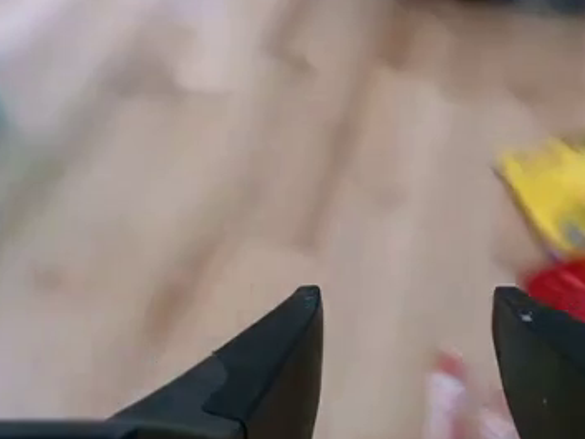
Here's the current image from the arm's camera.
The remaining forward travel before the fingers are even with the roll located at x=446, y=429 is 8.0cm.
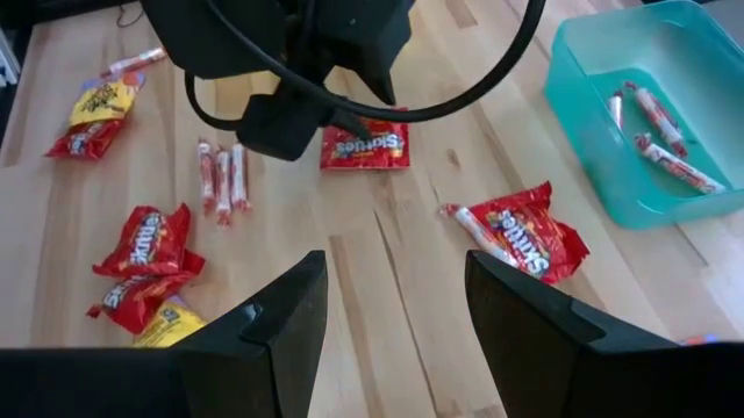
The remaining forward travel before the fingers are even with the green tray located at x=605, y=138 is 19.4cm.
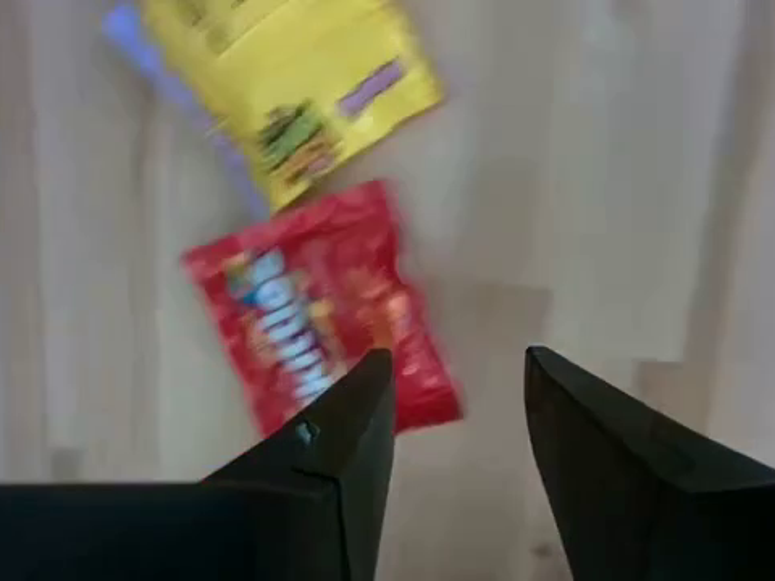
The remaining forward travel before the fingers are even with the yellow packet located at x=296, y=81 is 6.5cm.
